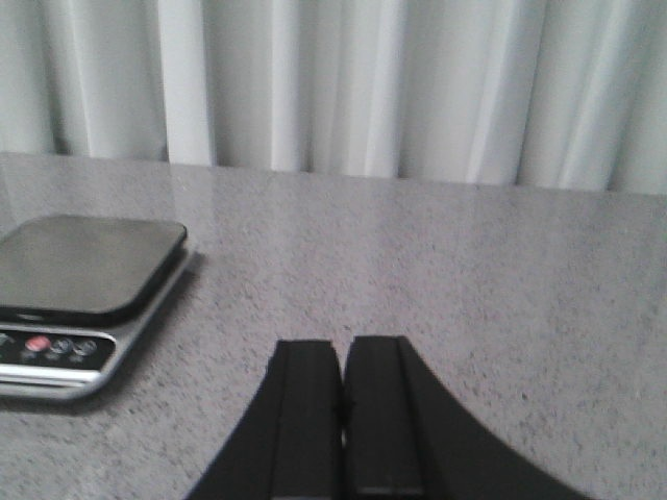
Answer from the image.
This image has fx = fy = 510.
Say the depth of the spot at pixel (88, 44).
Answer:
0.674 m
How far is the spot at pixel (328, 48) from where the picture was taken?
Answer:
0.675 m
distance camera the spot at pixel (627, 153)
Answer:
0.691 m
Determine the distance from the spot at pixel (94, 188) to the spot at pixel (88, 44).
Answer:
0.205 m
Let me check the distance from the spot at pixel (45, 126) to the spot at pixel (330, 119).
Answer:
0.416 m
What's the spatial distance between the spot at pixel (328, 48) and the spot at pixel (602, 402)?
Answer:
0.525 m
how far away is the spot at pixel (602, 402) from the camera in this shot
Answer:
0.328 m
